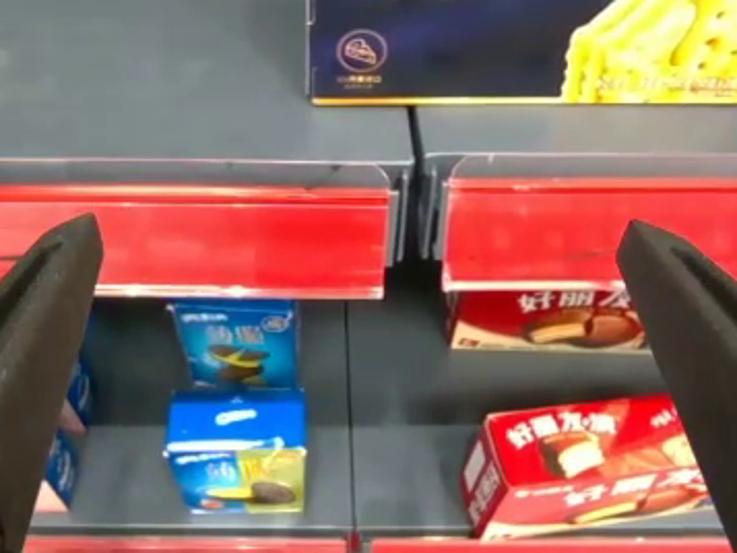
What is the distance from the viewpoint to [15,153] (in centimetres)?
22.3

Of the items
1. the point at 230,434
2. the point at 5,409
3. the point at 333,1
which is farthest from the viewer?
the point at 230,434

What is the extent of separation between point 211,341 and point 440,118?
341 mm

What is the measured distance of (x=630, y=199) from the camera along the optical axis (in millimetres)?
239

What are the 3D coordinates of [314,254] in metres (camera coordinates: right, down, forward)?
(-0.020, -0.008, 0.240)

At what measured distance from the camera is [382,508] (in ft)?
1.860

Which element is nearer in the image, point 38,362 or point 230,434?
point 38,362

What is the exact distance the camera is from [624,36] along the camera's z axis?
0.760 ft

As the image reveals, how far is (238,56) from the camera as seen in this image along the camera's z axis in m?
0.262

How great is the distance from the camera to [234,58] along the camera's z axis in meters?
0.261

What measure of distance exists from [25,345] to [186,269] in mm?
154

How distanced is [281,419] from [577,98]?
313 mm

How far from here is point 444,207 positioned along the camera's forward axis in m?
0.238

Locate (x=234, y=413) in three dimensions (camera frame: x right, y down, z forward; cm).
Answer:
(-9.6, 9.8, 47.7)

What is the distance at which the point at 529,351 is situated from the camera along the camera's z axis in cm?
65.7

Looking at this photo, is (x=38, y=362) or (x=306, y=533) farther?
(x=306, y=533)

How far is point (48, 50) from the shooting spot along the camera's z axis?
258 millimetres

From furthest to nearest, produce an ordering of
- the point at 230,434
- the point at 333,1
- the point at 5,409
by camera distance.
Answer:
the point at 230,434 > the point at 333,1 > the point at 5,409

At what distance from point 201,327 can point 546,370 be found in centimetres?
32.6

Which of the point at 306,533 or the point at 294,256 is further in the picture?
the point at 306,533

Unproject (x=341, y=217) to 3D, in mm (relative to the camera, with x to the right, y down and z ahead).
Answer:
(-10, -20, 233)

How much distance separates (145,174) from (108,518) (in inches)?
15.89

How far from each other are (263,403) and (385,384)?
17.3cm
